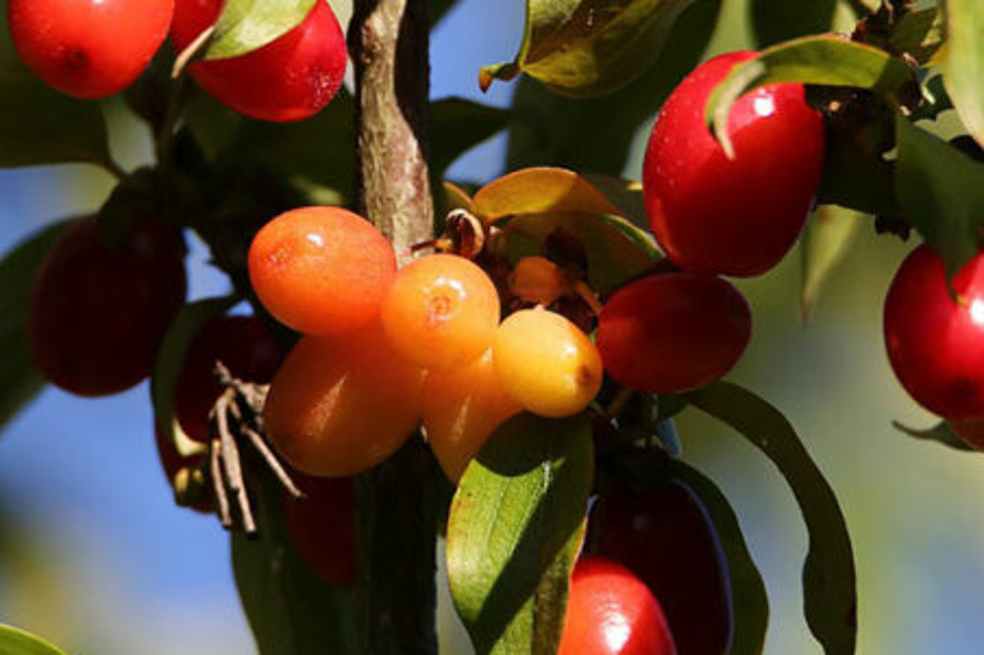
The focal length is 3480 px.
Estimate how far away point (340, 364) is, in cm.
28.8
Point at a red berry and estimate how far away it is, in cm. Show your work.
Location: (739, 183)
Endpoints: (704, 270), (752, 53)
Span in pixels = √((752 − 704)² + (270 − 53)²) = 222 px
Real span ≈ 1.8 cm
Distance from the camera = focal length × real span ÷ span in pixels = 3480 × 1.8 ÷ 222 = 28.2 cm
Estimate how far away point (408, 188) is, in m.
0.308
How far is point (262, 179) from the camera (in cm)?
33.6
